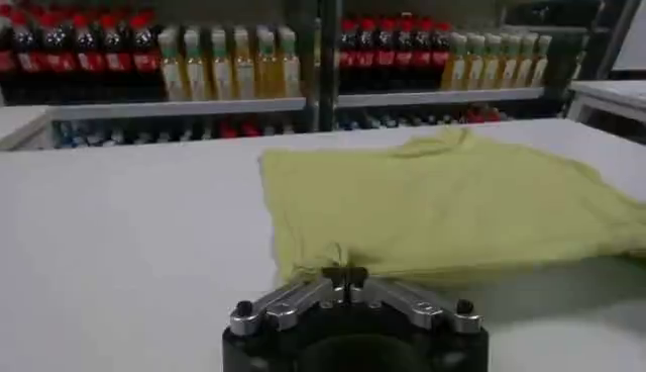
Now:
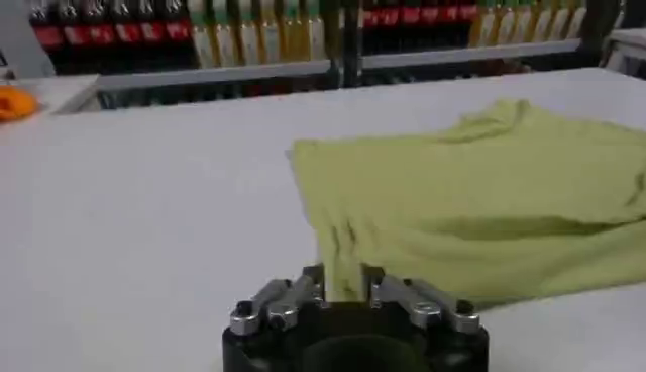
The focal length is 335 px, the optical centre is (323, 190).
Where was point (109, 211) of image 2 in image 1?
[27, 285]
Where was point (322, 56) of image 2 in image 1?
[297, 93]
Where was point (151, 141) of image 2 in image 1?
[99, 188]
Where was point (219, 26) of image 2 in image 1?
[191, 60]
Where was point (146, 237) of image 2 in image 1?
[70, 323]
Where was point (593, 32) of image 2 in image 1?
[553, 82]
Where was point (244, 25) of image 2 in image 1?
[217, 60]
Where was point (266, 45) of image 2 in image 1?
[240, 81]
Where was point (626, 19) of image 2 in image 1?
[582, 72]
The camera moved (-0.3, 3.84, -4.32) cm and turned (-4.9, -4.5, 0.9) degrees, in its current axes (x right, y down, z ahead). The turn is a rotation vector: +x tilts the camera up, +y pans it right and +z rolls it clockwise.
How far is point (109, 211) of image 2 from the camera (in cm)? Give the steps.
Match in image 1: (27, 285)
Lens distortion: small
Corrected for the turn = (27, 285) rotated by (4.9, 4.5, -0.9) degrees = (77, 254)
Shift in y = 254 - 211 = 43 px
Pixels from centre = 254 - 190 = 64 px
Depth = (focal length × move down - pixels from centre × move ahead) / shift = (335 × 3.84 - 64 × (-4.32)) / 43 = (1286.4 - (-276.48)) / 43 = 1562.88 / 43 = 36.3 cm
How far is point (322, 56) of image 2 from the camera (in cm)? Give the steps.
Match in image 1: (297, 93)
Lens distortion: small
Corrected for the turn = (297, 93) rotated by (4.9, 4.5, -0.9) degrees = (321, 62)
Shift in y = 62 - 56 = 6 px, too small to triangulate
Depth by eye ≈ 112.2 cm
